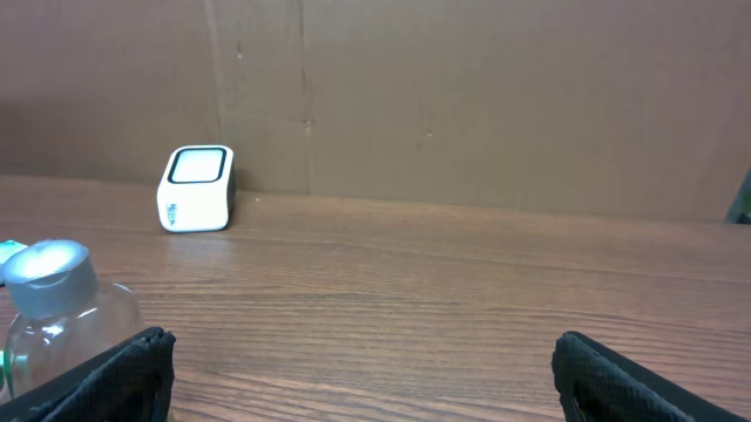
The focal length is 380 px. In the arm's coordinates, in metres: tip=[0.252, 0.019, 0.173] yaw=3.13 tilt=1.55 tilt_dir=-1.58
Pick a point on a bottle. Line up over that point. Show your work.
Bottle: pixel (79, 312)
Where the gripper would land: below the picture
Error right in the picture ≈ -0.138 m
Error up in the picture ≈ 0.068 m
Picture right, in the arm's axes = (cos(yaw), sin(yaw)) = (cos(3.13), sin(3.13)) = (-1.000, 0.012)
Picture up, in the arm's axes = (-sin(yaw), cos(yaw)) = (-0.012, -1.000)
Move = error right * picture right + error up * picture up = -0.138 * (-1.000, 0.012) + 0.068 * (-0.012, -1.000) = (0.137, -0.070) m
Goal = tip + move = (0.252, 0.019) + (0.137, -0.070) = (0.389, -0.051) m
Length of the move = sqrt(0.137^2 + (-0.070)^2) = 0.154 m
Lined up already (within 0.02 m)? 0.154 >= 0.02, so no
